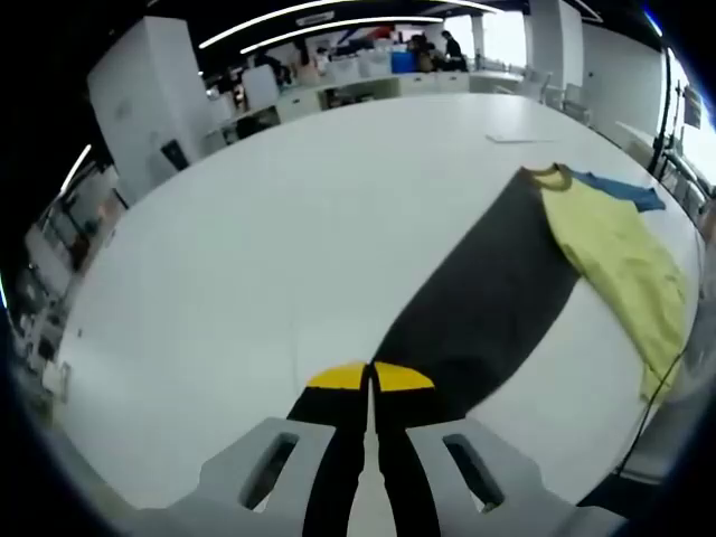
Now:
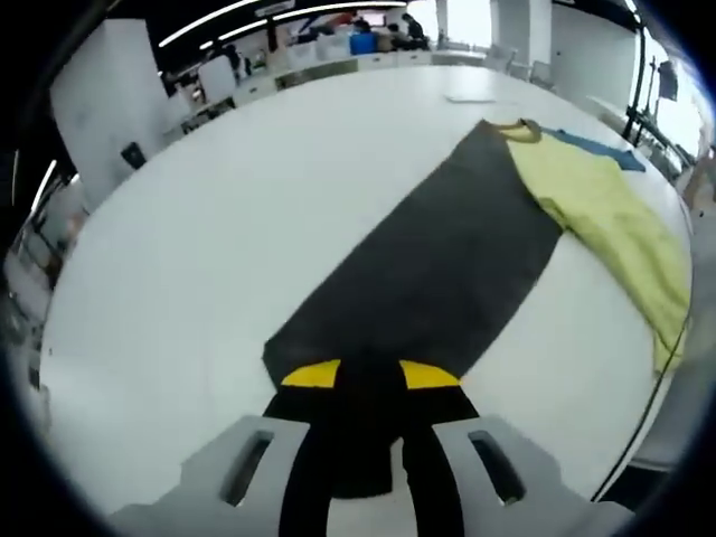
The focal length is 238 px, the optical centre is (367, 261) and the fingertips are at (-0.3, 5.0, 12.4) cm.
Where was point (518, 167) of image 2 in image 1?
[548, 215]
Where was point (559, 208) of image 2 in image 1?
[578, 256]
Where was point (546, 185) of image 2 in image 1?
[570, 232]
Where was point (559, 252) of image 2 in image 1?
[573, 292]
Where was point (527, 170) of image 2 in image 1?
[556, 218]
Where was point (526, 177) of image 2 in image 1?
[554, 224]
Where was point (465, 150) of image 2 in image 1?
[505, 199]
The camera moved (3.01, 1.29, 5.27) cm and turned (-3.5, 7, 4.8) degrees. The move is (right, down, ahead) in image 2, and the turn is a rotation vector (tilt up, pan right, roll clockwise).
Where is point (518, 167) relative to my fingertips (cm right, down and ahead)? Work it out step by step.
Match in image 1: (548, 215)
Lens distortion: too large to triangulate
Depth by eye ≈ 21.4 cm
Right of the camera ≈ 17.2 cm
Down from the camera ≈ -10.7 cm
Offset = (right, down, depth) − fingertips = (17.2, -10.7, 21.4) − (-0.3, 5.0, 12.4) = (17.5, -15.7, 9.0) cm
Between the fingers? no
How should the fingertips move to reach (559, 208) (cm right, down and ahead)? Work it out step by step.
Match in image 1: (578, 256)
Lens distortion: too large to triangulate
Depth by eye ≈ 16.2 cm
Right of the camera ≈ 17.8 cm
Down from the camera ≈ -4.9 cm
Offset = (right, down, depth) − fingertips = (17.8, -4.9, 16.2) − (-0.3, 5.0, 12.4) = (18.1, -9.9, 3.8) cm
Between the fingers? no
